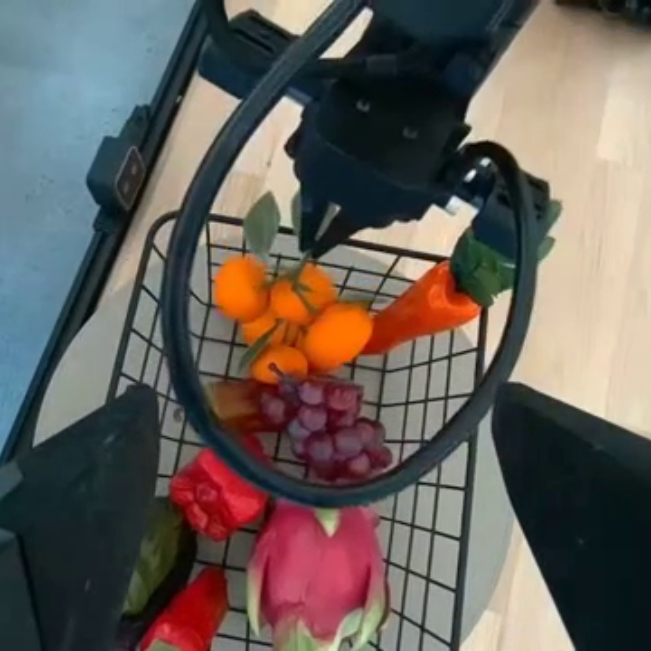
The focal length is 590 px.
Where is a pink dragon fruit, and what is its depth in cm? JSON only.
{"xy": [319, 595], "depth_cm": 34.3}
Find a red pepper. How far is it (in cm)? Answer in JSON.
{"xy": [217, 500], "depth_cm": 38.6}
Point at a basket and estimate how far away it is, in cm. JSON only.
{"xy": [420, 378], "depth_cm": 48.4}
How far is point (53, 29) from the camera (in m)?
1.326
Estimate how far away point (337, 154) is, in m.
0.274
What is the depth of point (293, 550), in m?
0.357
